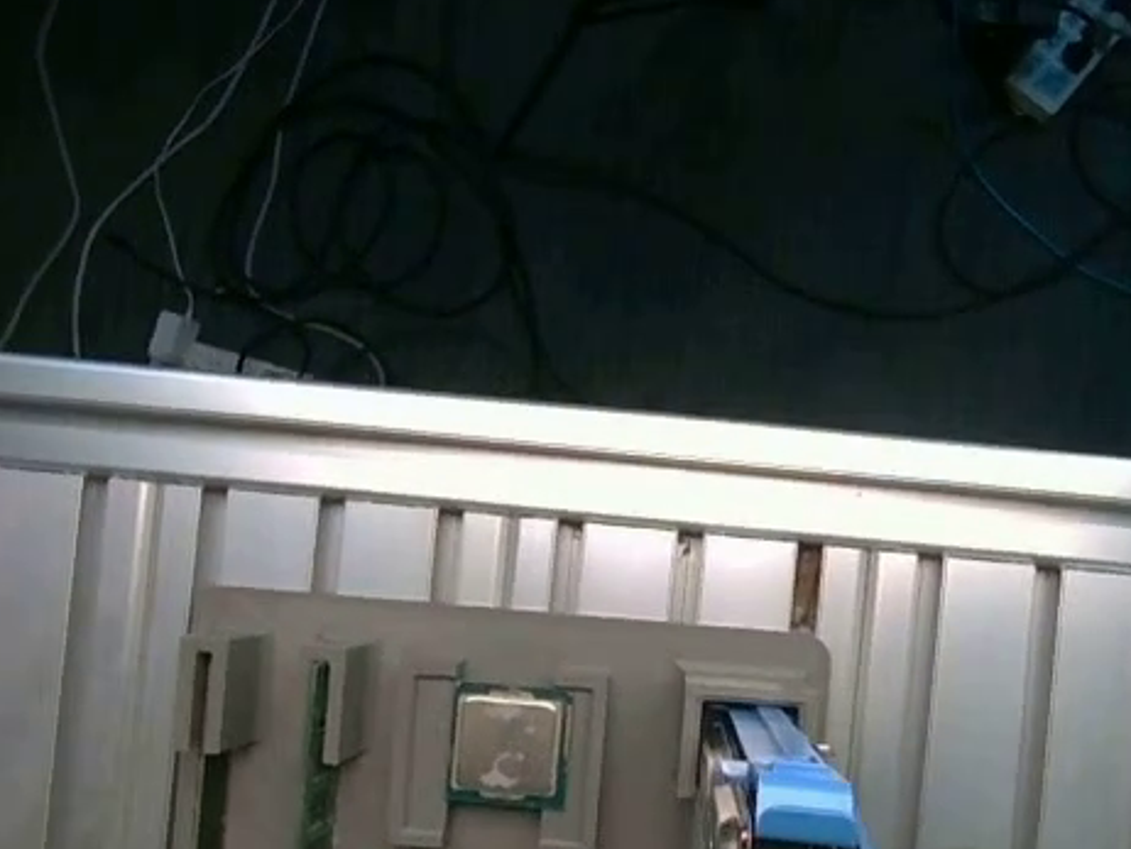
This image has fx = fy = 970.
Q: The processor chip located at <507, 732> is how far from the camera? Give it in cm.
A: 29.9
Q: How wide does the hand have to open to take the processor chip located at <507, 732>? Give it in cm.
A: 3.4
